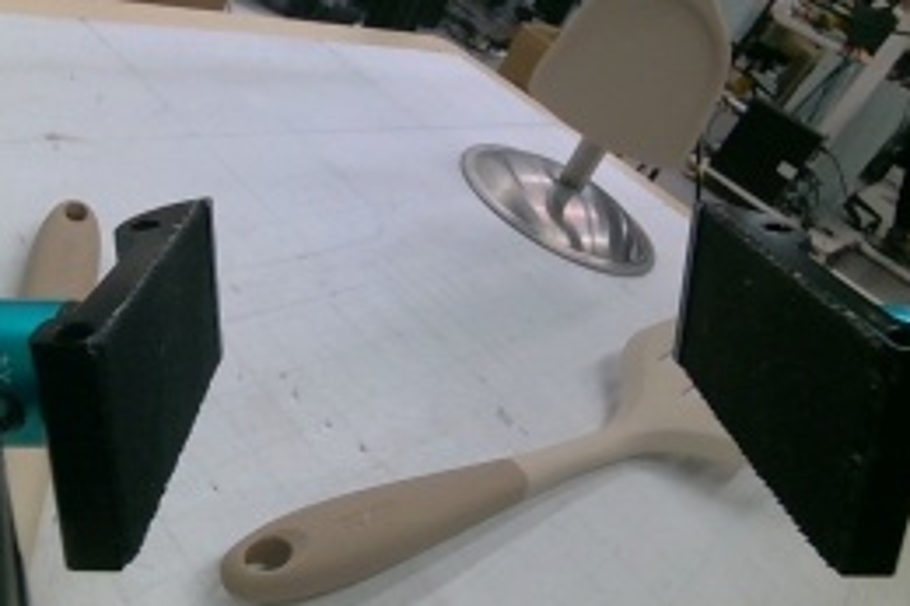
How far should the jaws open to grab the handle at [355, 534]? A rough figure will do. around 2 cm
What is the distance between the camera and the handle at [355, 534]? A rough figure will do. around 21 cm
